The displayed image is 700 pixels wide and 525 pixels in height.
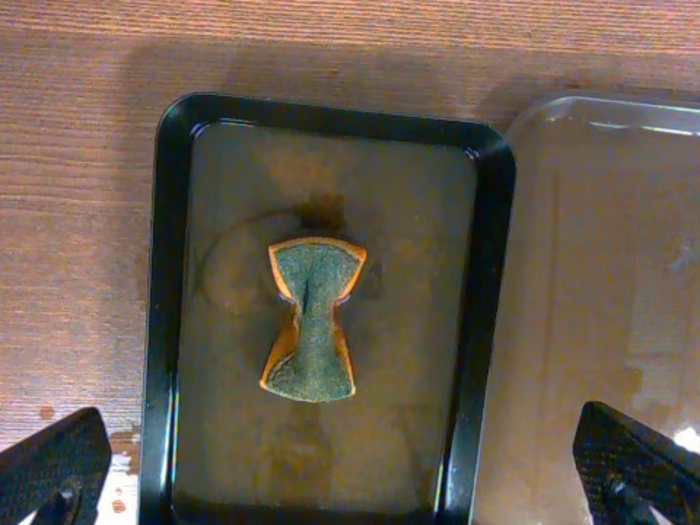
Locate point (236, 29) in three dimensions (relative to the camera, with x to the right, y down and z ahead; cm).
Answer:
(-6.6, -13.7, 27.6)

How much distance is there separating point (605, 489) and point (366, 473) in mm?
242

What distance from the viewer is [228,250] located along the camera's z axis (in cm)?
28.7

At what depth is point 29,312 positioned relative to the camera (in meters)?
0.28

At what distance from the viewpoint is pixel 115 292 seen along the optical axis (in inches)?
11.28

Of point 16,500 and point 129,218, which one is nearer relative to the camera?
point 16,500

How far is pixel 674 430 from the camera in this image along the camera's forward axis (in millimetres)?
316

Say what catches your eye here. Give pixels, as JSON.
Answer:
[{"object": "bow tie", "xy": [312, 321]}]

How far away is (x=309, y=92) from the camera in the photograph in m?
0.28

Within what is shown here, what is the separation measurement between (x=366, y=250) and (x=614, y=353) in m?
0.18

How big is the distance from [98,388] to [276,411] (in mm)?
112

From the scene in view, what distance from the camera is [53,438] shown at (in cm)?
7.8

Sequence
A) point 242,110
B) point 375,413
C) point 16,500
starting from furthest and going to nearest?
1. point 375,413
2. point 242,110
3. point 16,500

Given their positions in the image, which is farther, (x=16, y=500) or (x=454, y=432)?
(x=454, y=432)

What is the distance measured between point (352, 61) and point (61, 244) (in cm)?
20.6

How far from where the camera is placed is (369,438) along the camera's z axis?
0.996 ft

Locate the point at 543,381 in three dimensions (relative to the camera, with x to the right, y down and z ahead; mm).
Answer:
(125, 77, 307)

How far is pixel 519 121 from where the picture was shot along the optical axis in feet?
0.92
